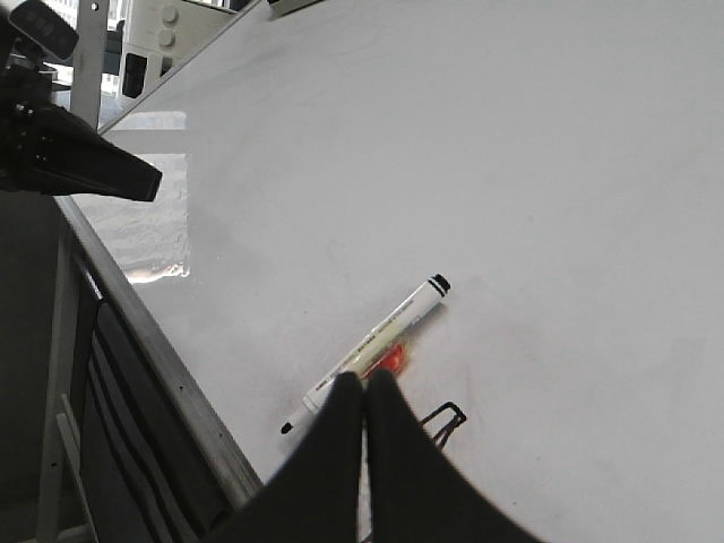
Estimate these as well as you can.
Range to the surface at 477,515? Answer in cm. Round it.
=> Roughly 7 centimetres from the viewpoint.
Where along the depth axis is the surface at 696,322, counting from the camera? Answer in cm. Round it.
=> It's 29 centimetres away.
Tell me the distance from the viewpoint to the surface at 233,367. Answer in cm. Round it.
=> The surface at 233,367 sits about 42 centimetres away.
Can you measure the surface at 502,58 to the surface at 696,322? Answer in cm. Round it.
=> 31 centimetres
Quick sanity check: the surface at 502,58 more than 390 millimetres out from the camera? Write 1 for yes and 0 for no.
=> 1
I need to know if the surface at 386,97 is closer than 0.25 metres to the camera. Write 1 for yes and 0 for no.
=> 0
